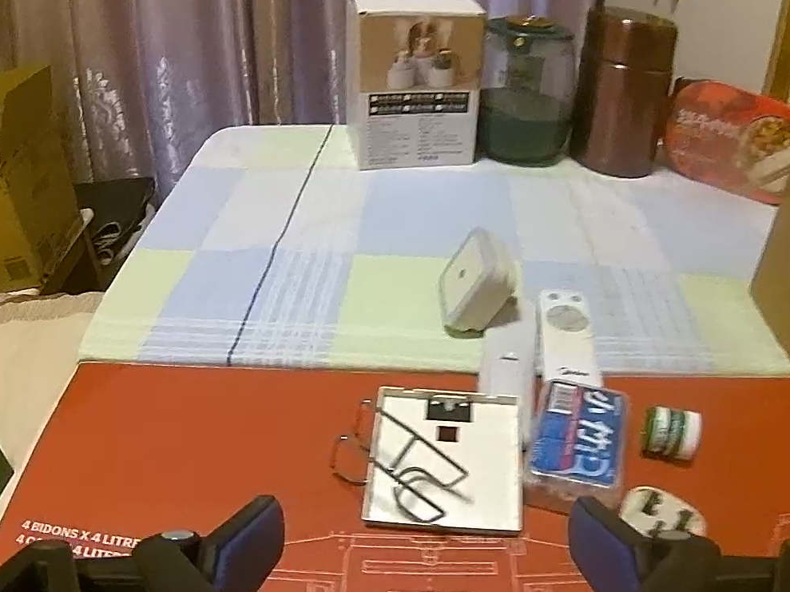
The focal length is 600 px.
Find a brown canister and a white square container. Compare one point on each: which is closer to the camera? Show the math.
Brown canister: pixel (627, 93), depth ≈ 60.5 cm
White square container: pixel (475, 285), depth ≈ 41.6 cm
Comparison: 41.6 < 60.5
Closer to the camera: white square container
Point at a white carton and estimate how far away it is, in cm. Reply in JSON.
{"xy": [415, 81], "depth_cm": 58.0}
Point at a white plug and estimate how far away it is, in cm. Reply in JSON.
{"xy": [663, 513], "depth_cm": 31.1}
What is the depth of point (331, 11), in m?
1.292
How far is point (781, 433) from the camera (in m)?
0.382
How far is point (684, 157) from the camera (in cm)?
67.1
